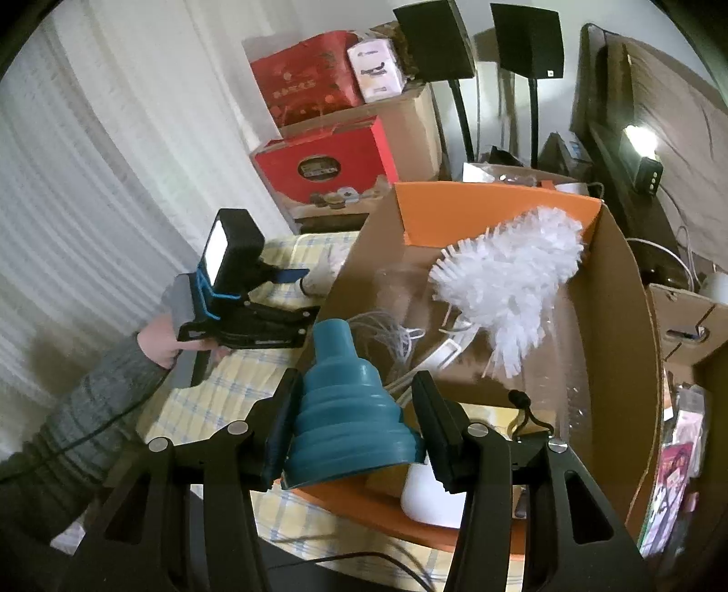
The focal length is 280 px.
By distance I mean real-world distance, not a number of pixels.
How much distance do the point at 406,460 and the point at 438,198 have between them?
0.258 metres

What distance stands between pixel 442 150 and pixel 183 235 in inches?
30.94

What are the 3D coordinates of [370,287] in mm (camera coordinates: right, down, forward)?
(13, -14, 267)

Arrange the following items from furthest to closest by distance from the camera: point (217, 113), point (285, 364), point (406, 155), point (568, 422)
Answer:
point (406, 155) > point (217, 113) > point (285, 364) > point (568, 422)

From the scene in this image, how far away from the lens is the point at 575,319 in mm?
220

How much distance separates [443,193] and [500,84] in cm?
78.5

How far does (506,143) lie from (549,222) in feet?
2.747

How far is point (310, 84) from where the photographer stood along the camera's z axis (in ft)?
1.617

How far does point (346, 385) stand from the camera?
0.106 m

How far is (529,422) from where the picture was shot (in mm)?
138

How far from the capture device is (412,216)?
30.3 centimetres

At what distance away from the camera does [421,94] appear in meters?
0.503

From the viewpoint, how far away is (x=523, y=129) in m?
0.704

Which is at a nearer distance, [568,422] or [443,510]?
[443,510]

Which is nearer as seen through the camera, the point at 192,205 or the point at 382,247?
the point at 382,247

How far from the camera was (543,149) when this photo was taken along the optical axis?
0.725 metres

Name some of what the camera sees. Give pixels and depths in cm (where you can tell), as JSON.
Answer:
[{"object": "teal collapsible funnel", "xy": [345, 410], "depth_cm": 9.4}, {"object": "orange box", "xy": [610, 291]}]

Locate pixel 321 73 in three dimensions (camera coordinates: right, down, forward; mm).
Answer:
(-79, -508, 466)
